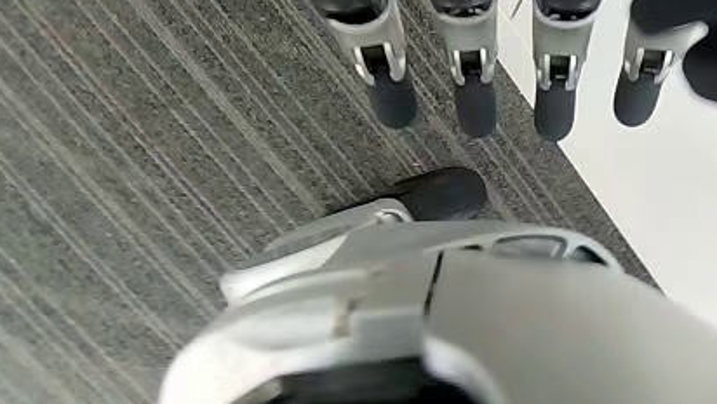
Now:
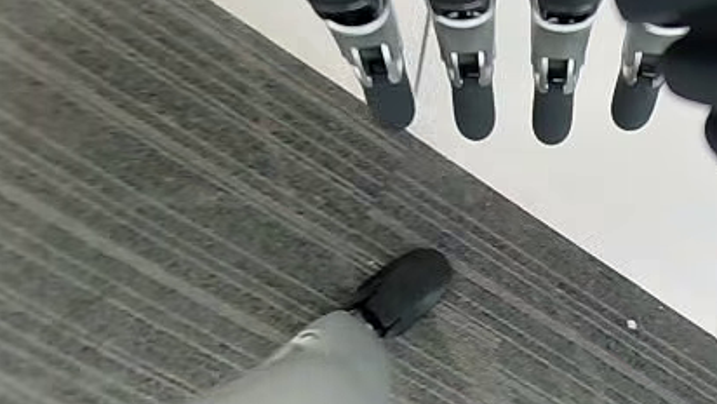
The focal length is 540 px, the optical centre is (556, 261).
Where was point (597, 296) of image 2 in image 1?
hidden
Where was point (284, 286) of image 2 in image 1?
[327, 154]
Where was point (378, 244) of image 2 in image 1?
[425, 147]
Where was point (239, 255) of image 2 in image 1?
[297, 110]
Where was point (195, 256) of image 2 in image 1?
[257, 97]
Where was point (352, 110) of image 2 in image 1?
hidden
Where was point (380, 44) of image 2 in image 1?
on the gripper
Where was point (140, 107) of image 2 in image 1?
out of view
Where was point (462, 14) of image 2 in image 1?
on the gripper
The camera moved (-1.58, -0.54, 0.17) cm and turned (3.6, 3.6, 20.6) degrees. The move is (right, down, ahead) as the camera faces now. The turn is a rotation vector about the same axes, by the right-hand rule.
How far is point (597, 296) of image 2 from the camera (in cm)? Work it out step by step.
Same point in image 1: hidden, so can't triangulate
Estimated depth ≈ 65.8 cm
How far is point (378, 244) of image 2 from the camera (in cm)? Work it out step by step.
Same point in image 1: (425, 147)
Lens distortion: small
Without the rotation = (425, 147) rotated by (-3.6, -3.6, -20.6) degrees = (364, 239)
Disparity in x = 364 - 378 = -14 px
Pixels from centre = 364 - 556 = -192 px
Depth = (focal length · move right - pixels from centre · move ahead) / disparity = (540 · (-1.58) - (-192) · 0.17) / (-14) = (-853.2 - (-32.64)) / (-14) = -820.56 / (-14) = 58.6 cm
